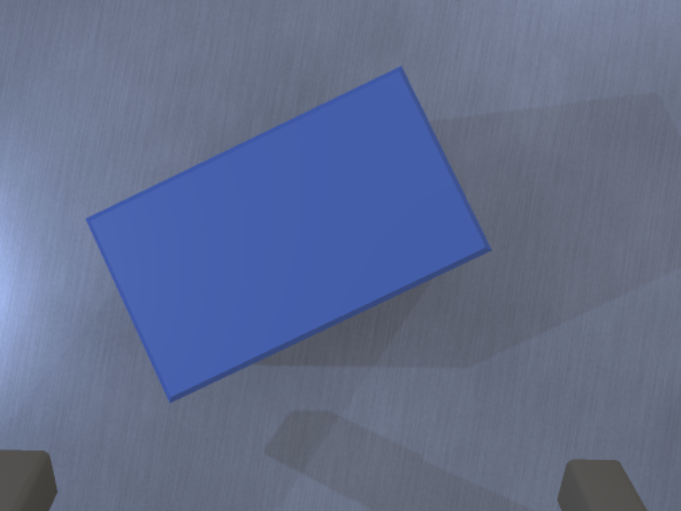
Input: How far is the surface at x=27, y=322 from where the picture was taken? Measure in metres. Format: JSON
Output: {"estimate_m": 0.165}
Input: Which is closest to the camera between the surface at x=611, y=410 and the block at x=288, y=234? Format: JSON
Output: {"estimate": "block at x=288, y=234"}
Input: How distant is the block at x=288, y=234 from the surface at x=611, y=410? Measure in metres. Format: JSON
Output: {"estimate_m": 0.100}
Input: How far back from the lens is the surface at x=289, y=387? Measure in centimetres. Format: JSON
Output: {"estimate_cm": 16.4}
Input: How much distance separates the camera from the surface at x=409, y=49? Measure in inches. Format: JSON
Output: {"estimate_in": 6.6}
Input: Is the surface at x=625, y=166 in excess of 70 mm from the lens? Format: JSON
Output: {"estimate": true}
